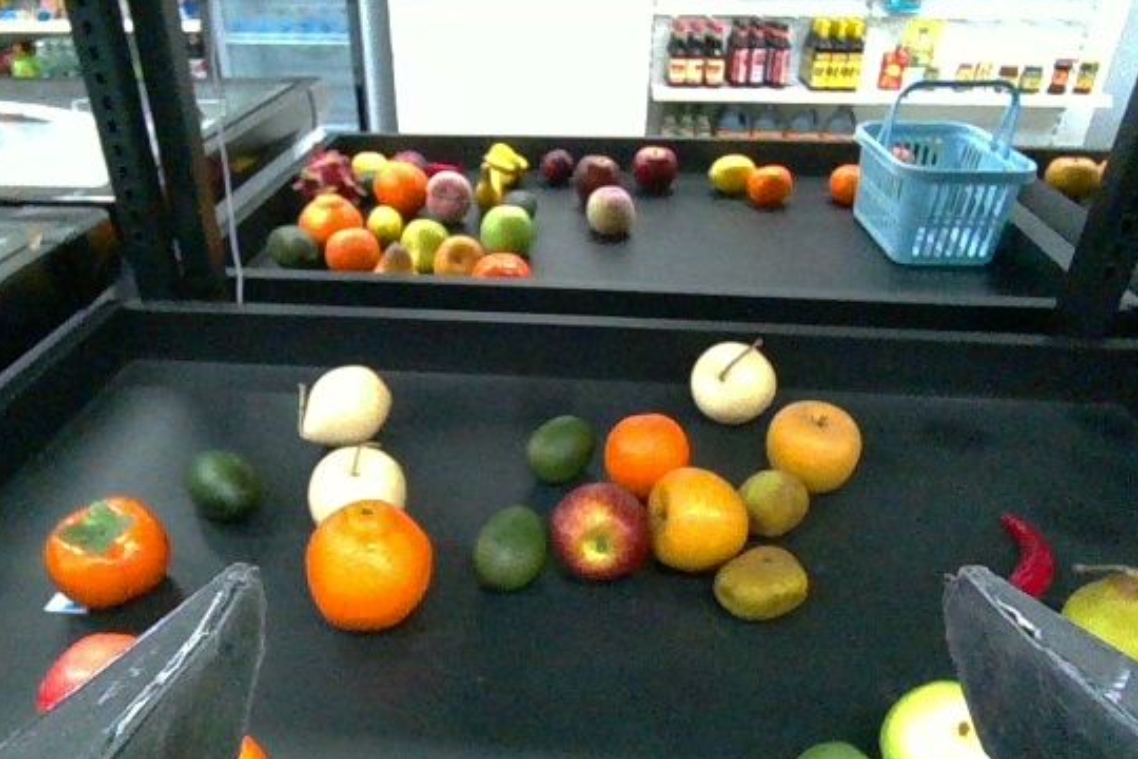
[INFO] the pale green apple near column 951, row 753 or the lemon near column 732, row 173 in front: The pale green apple
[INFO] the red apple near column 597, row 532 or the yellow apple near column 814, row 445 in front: The red apple
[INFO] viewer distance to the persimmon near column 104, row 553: 64.7 cm
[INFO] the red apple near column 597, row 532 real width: 7.9 cm
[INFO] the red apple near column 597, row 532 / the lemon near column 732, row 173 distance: 154.0 cm
